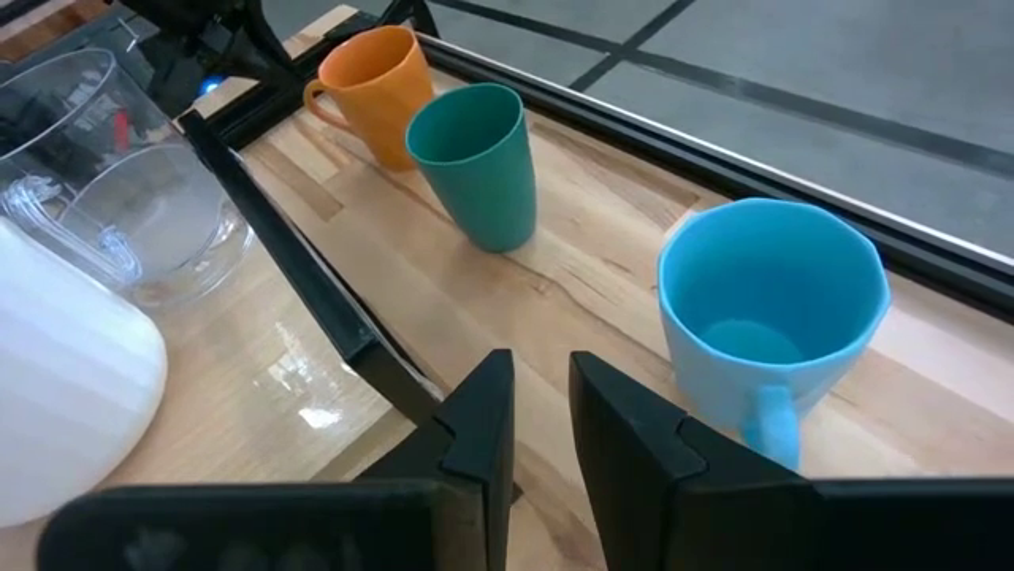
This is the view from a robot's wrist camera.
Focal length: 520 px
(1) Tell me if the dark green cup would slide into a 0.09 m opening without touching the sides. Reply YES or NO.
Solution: YES.
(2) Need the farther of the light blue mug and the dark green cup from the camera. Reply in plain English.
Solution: When the light blue mug and the dark green cup are compared by camera distance, the farther is the dark green cup.
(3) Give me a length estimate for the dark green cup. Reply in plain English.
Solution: The actual length of the dark green cup is close to 0.113 m.
